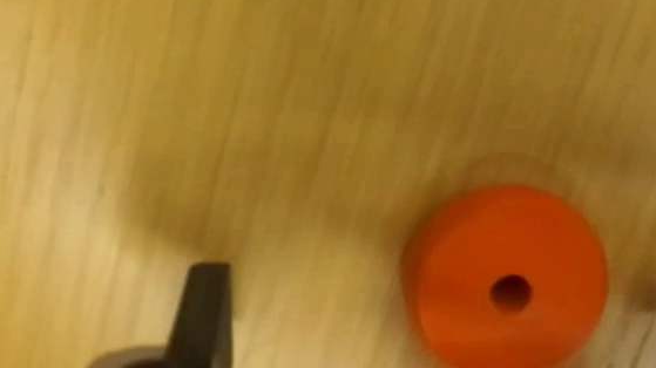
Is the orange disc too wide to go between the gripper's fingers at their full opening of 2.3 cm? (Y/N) Y.
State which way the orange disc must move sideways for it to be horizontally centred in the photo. Left.
